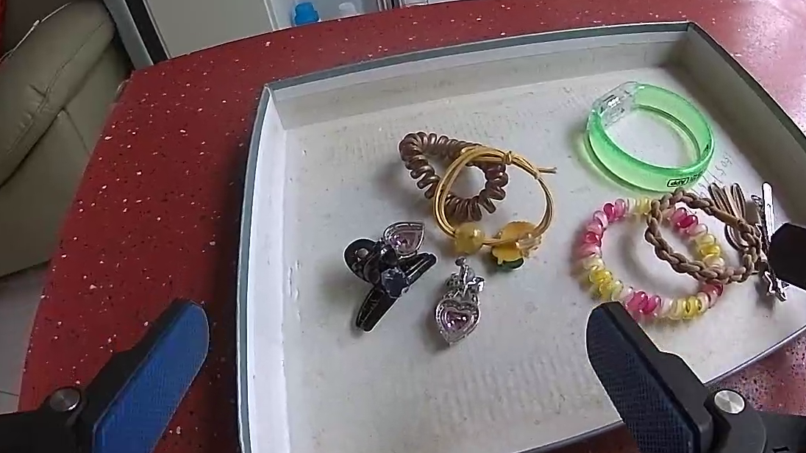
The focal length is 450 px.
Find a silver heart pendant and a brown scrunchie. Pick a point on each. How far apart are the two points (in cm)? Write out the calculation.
Silver heart pendant: at (457, 318), depth ≈ 17.6 cm
Brown scrunchie: at (421, 145), depth ≈ 22.7 cm
Difference in the image plane ≈ 7.4 cm
Depth difference = 22.7 − 17.6 = 5.1 cm
Distance = √(difference in the image plane² + depth difference²) = √(7.4² + 5.1²) = 9.0 cm
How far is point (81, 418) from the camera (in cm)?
5.8
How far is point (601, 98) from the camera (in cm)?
23.7
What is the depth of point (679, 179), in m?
0.197
